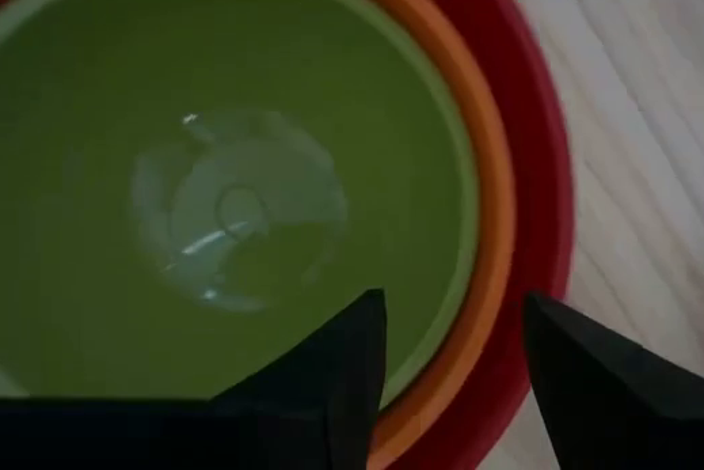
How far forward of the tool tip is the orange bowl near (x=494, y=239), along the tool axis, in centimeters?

6.7 cm

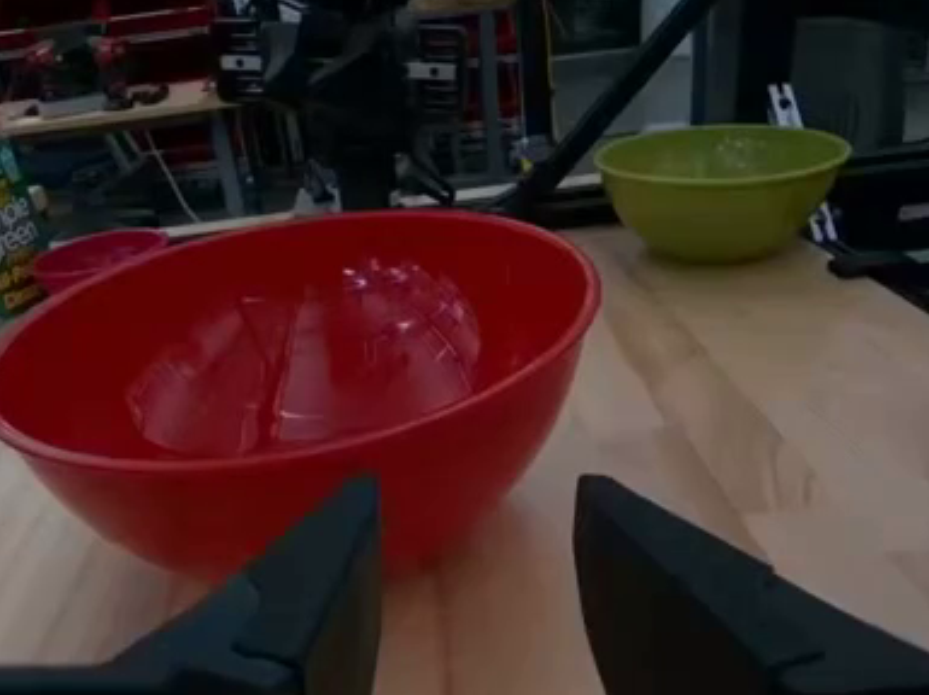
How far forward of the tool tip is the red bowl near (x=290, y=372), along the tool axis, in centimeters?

27.8 cm

